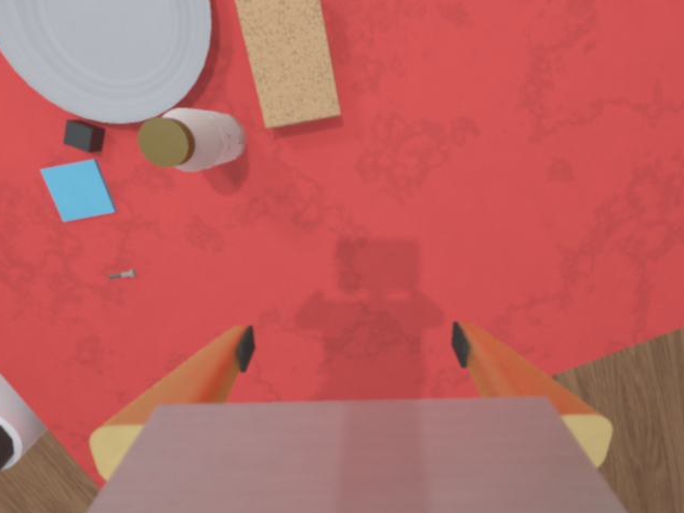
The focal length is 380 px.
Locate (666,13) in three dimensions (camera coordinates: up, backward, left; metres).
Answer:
(0.223, -0.338, -0.299)

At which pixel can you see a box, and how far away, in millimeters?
(289,58), 314 millimeters

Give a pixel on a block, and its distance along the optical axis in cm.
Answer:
(83, 135), 34.8 cm

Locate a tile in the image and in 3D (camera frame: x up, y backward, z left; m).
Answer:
(79,189), at (0.063, -0.379, 0.248)

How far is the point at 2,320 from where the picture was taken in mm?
427

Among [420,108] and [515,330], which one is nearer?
[420,108]

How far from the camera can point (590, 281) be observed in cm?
42.2

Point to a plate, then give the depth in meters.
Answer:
(104, 50), 0.342 meters

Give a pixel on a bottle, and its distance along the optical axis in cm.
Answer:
(192, 139), 25.2 cm

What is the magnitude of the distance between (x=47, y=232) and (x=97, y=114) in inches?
5.49

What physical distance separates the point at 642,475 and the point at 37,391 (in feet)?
6.50

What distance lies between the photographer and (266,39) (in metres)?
0.31

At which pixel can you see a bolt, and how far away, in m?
(125, 274), 0.406 m

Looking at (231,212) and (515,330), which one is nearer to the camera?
(231,212)

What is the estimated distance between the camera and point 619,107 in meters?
0.36

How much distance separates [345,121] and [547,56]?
0.20 meters

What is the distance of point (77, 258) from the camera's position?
0.41m

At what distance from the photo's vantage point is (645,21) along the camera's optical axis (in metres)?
0.34

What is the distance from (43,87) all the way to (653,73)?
548 mm

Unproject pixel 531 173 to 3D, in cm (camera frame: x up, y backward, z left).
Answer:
(8.5, -38.3, -19.5)

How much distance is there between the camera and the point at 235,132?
1.092 feet

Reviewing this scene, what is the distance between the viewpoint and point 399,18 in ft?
1.11
